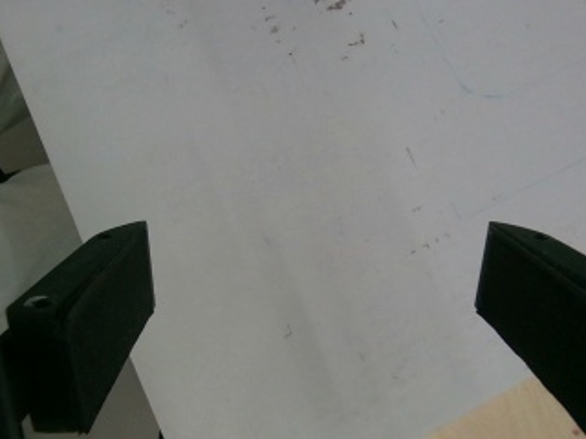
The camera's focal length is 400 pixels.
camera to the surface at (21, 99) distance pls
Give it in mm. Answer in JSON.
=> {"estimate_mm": 454}
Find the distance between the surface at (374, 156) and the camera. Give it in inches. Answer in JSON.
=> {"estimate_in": 11.6}
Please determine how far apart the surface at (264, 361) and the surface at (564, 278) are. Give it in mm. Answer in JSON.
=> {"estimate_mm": 221}
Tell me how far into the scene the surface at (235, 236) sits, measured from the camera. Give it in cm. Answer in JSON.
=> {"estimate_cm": 27.4}
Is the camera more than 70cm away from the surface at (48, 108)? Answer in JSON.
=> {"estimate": false}
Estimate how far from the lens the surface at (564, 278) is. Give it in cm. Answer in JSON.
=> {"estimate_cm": 7.3}
